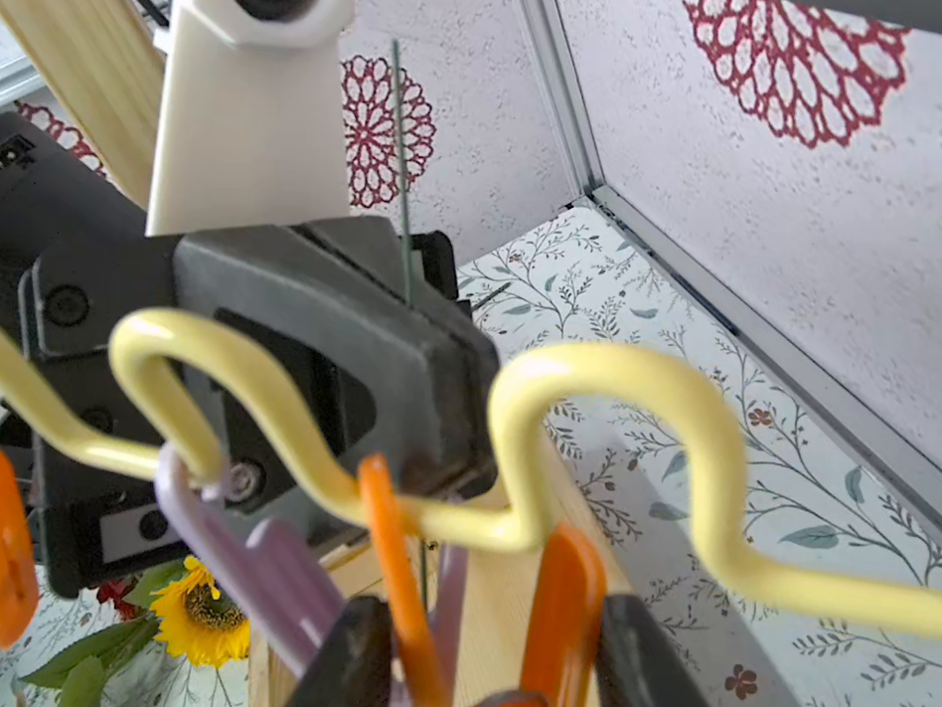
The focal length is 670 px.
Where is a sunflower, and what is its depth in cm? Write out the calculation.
Pixel: (205, 625)
Endpoints: (167, 585), (229, 661)
Apparent size = √((229 - 167)² + (661 - 585)²) = 98 px
Actual size ≈ 7.0 cm
Distance from the camera = focal length · actual size / apparent size = 670 · 7.0 / 98 = 47.9 cm
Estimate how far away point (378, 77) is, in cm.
75.6
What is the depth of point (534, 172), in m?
0.866
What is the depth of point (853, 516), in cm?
41.9
